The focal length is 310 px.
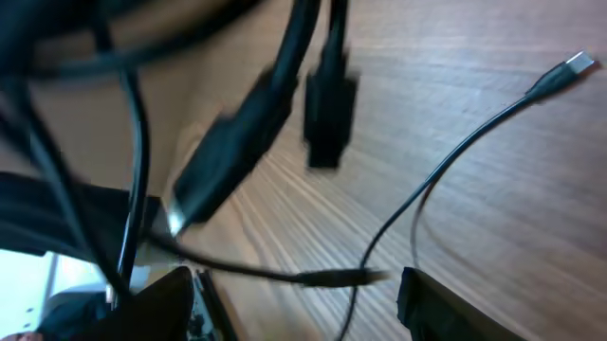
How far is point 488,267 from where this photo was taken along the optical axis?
0.169 metres

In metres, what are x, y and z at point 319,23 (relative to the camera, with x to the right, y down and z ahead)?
(0.021, -0.165, 0.344)

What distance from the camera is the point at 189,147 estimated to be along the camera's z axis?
2.236 ft

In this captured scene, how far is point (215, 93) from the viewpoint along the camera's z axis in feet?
1.967

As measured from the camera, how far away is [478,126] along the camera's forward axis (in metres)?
0.187

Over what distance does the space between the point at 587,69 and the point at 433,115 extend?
0.080 metres

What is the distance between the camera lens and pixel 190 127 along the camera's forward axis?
702mm

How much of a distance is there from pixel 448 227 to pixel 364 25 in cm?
19.9

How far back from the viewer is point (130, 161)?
2.450 ft

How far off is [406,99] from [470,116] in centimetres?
5.3

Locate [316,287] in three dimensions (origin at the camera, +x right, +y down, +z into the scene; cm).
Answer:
(1.4, 10.7, 27.8)

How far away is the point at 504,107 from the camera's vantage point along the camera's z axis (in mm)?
177

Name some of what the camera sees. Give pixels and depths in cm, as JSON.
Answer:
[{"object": "table", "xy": [513, 208], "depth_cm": 16.4}, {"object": "silver-tipped plug", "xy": [574, 64], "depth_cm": 15.4}]

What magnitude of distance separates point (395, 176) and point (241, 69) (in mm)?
371

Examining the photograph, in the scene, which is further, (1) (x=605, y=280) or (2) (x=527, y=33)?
(2) (x=527, y=33)

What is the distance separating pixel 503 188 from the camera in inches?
6.71

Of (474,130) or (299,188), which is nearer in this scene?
(474,130)

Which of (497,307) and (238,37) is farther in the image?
(238,37)
